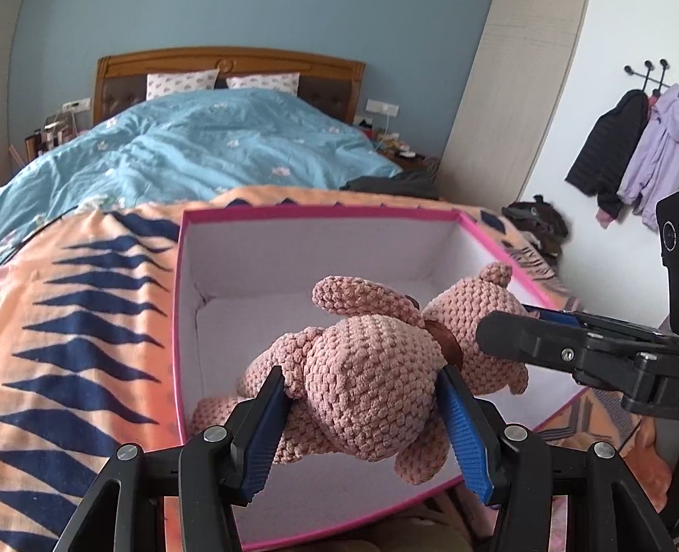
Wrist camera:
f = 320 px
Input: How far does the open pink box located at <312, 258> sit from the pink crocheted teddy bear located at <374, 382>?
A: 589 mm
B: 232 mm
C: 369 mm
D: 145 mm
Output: B
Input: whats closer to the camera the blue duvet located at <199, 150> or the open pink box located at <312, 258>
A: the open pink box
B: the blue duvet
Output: A
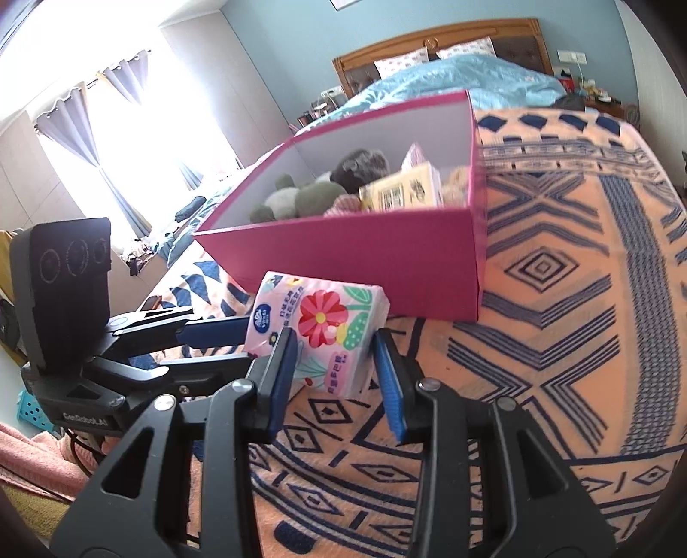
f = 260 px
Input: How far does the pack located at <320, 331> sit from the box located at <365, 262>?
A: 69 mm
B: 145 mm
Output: A
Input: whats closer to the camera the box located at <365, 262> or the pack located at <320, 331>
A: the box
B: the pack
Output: B
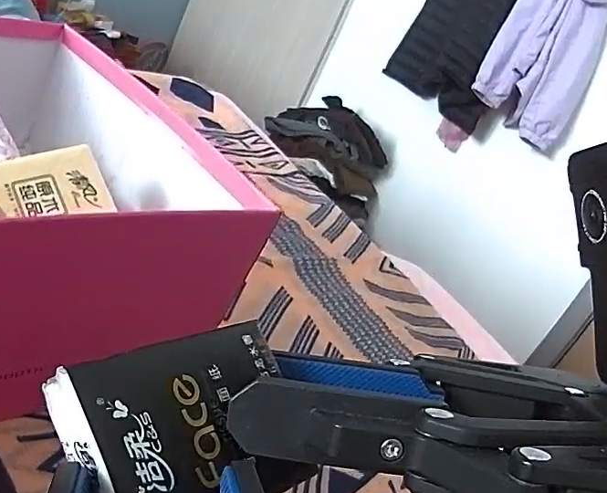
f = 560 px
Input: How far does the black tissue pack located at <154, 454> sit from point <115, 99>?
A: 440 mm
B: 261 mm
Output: B
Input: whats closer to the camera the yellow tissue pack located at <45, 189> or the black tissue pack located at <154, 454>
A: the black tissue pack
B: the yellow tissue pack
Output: A
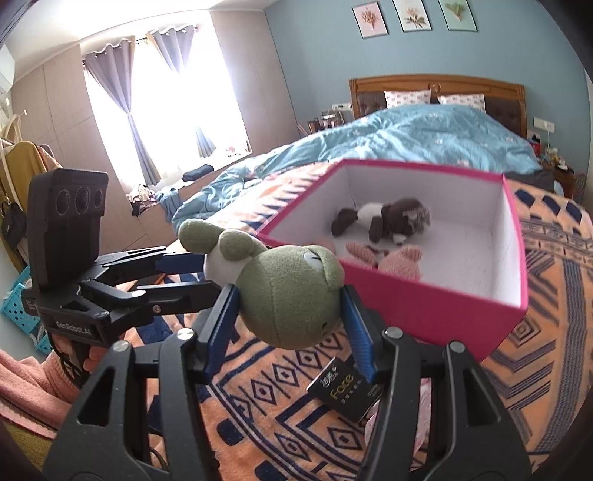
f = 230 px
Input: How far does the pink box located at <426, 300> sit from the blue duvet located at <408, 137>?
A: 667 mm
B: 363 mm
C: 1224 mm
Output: C
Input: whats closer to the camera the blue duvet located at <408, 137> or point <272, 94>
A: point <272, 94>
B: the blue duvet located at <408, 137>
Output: B
